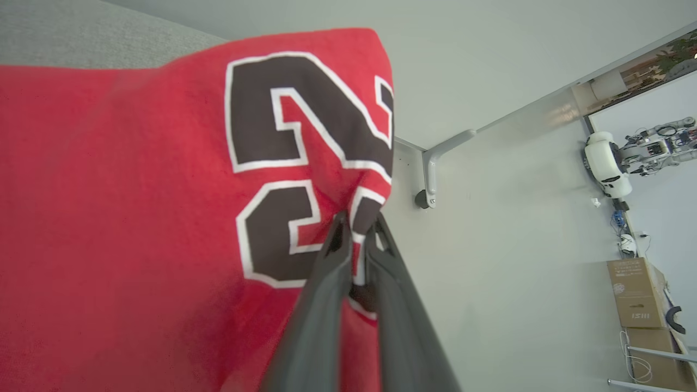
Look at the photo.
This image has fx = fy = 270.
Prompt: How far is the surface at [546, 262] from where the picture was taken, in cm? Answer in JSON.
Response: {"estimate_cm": 121.8}

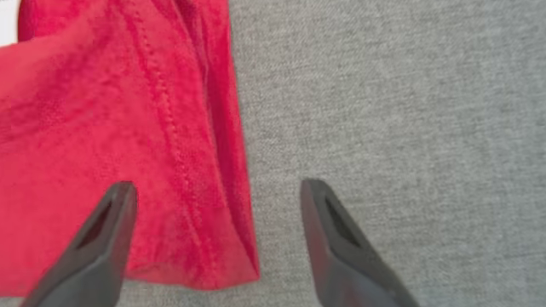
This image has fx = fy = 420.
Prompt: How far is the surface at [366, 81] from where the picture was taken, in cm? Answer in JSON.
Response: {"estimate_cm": 13.5}

